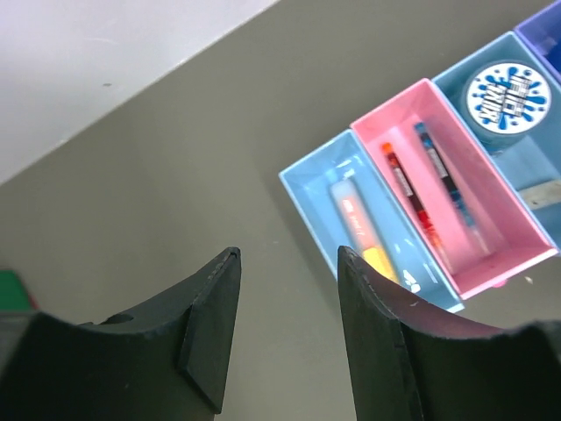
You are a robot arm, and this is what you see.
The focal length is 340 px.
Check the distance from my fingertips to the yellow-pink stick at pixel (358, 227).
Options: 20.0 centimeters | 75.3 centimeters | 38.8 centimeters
20.0 centimeters
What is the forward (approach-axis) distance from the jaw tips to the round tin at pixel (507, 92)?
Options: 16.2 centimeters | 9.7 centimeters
16.2 centimeters
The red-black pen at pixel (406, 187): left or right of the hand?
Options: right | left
right
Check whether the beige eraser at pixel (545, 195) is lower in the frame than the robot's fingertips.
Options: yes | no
no
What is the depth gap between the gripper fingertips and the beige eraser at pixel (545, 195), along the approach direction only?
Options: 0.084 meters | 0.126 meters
0.126 meters
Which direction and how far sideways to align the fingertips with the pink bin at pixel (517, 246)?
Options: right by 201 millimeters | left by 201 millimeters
right by 201 millimeters
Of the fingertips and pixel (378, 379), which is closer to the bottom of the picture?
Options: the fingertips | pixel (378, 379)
pixel (378, 379)
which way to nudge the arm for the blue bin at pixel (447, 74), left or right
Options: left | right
right
